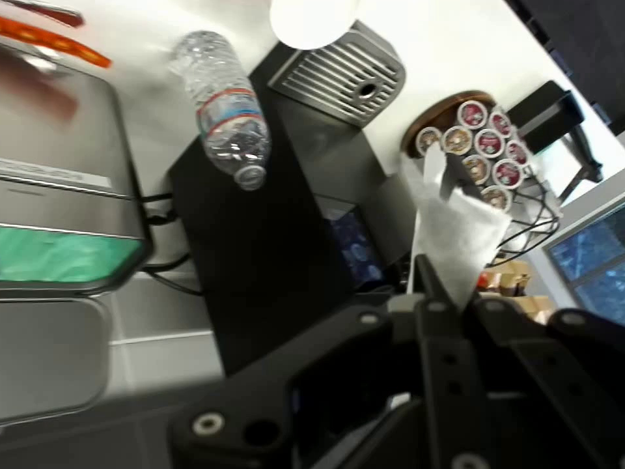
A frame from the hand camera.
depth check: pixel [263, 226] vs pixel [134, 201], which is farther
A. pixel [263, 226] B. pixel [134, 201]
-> A
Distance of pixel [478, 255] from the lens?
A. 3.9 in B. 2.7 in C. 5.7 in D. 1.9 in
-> C
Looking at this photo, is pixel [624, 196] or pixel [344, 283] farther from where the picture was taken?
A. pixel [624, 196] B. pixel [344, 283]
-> A
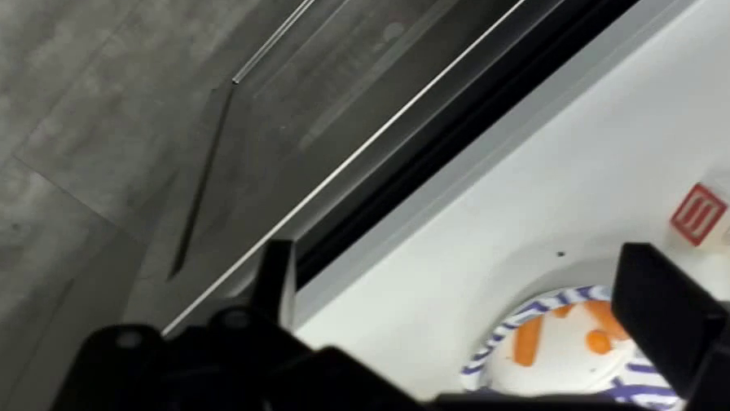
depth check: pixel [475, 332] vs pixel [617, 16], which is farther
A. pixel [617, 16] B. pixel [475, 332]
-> B
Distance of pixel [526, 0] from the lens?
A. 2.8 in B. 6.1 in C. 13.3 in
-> C
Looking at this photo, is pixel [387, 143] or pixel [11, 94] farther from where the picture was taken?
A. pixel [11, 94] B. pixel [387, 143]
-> A
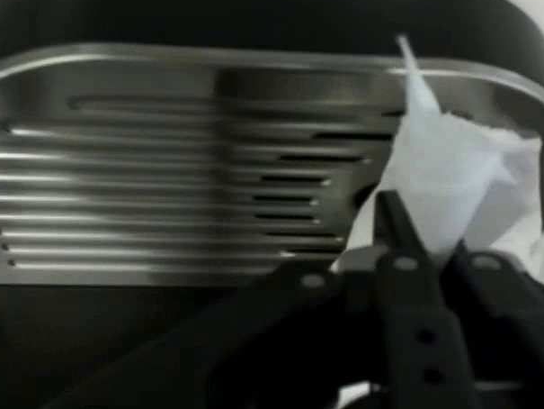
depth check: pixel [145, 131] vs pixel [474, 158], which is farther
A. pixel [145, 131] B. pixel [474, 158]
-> A
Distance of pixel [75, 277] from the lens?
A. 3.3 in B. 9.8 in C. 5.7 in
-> B
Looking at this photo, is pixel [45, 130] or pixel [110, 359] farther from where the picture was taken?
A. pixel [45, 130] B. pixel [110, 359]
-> B
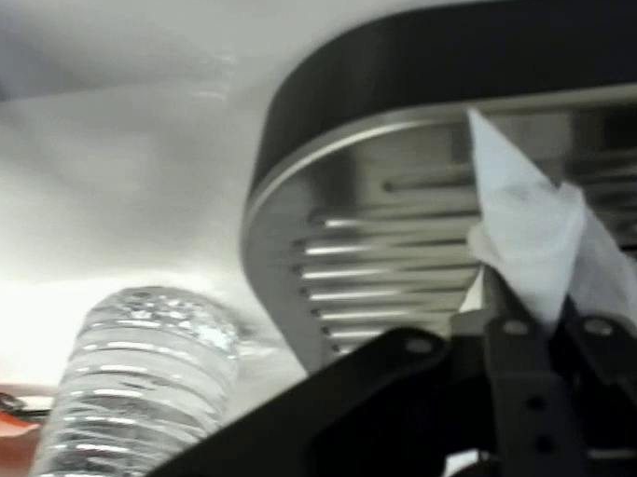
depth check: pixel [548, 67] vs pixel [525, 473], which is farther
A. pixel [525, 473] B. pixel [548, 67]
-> B
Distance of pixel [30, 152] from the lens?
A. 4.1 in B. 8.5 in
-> B
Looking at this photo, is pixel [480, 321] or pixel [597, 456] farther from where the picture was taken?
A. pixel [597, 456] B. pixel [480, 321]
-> B
